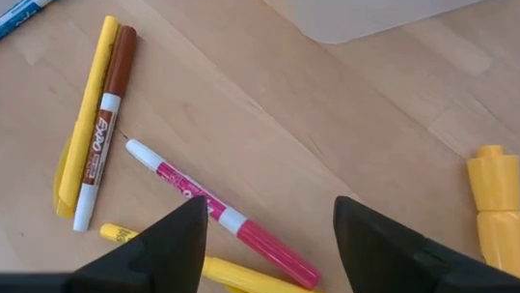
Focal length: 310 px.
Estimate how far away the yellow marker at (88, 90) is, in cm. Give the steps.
Physical size ≈ 13.6 cm
Endpoints: (59, 215), (106, 16)
Size in the image = √((106 - 59)² + (215 - 16)²) = 204 px
Depth = focal length × physical size / size in the image = 310 × 13.6 / 204 = 20.7 cm
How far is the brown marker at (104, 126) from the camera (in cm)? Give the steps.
Physical size ≈ 13.5 cm
Endpoints: (79, 230), (130, 27)
Size in the image = √((130 - 79)² + (230 - 27)²) = 209 px
Depth = focal length × physical size / size in the image = 310 × 13.5 / 209 = 20.0 cm
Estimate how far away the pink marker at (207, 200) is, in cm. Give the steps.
Physical size ≈ 13.6 cm
Endpoints: (129, 141), (317, 283)
Size in the image = √((317 - 129)² + (283 - 141)²) = 236 px
Depth = focal length × physical size / size in the image = 310 × 13.6 / 236 = 17.9 cm
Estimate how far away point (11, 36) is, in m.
0.245
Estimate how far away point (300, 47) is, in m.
0.179
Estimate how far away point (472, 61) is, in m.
0.153
